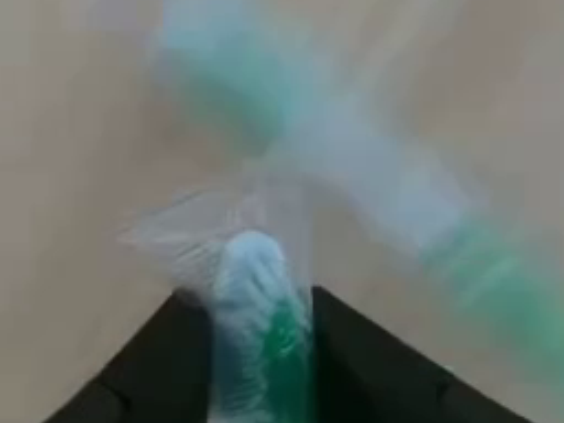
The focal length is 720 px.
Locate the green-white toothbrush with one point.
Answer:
[254, 338]

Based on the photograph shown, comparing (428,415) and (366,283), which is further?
(366,283)

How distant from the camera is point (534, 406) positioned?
0.151 m

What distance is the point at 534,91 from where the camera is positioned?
5.86 inches

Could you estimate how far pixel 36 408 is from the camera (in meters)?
0.130

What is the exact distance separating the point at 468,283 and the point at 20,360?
0.087m

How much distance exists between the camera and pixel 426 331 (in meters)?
0.145

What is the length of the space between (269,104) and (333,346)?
0.206ft

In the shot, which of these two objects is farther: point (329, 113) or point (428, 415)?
point (329, 113)

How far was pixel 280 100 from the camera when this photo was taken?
0.443ft

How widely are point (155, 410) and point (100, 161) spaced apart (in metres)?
0.073

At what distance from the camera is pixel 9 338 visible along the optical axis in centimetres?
12.8

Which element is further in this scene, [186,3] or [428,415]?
[186,3]

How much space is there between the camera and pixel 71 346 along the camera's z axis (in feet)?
0.428

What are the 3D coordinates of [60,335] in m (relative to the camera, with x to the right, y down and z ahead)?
(-0.042, 0.023, 0.130)

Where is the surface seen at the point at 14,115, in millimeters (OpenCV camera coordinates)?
(-50, -18, 126)

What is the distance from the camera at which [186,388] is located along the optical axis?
0.072m

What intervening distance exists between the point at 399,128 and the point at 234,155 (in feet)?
0.107
